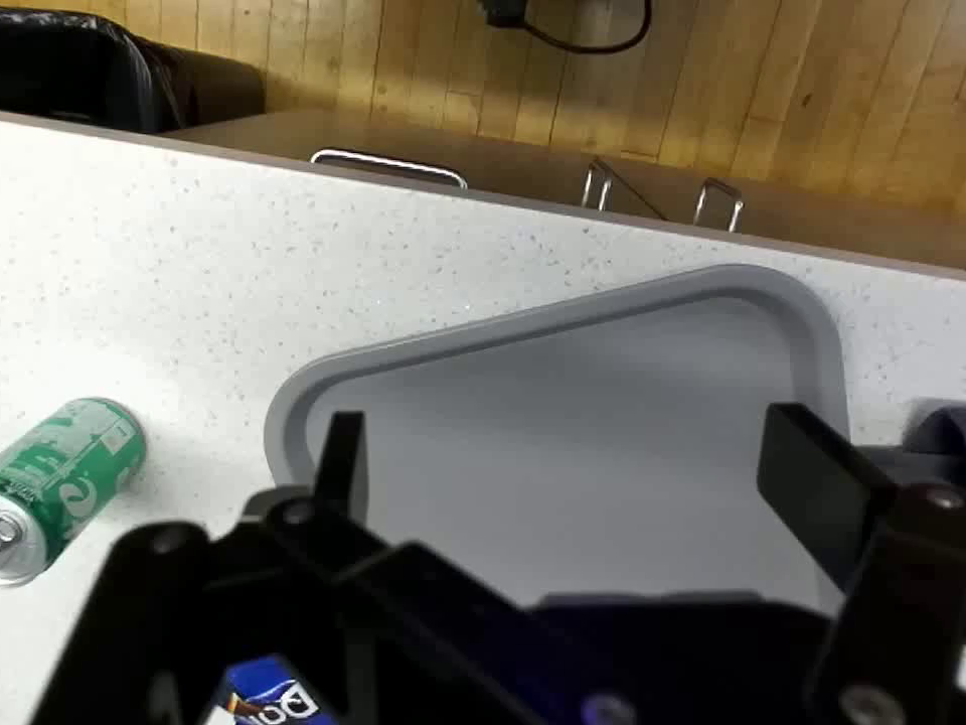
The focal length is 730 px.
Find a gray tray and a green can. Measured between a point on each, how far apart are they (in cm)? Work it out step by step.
Gray tray: at (565, 416), depth ≈ 40.3 cm
Green can: at (28, 501), depth ≈ 33.7 cm
Difference in the image plane ≈ 26.1 cm
Depth difference = 40.3 − 33.7 = 6.6 cm
Straight-line distance = √(difference in the image plane² + depth difference²) = √(26.1² + 6.6²) = 26.9 cm
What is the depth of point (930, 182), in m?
1.18
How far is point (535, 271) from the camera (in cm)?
37.8
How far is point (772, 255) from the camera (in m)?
0.36
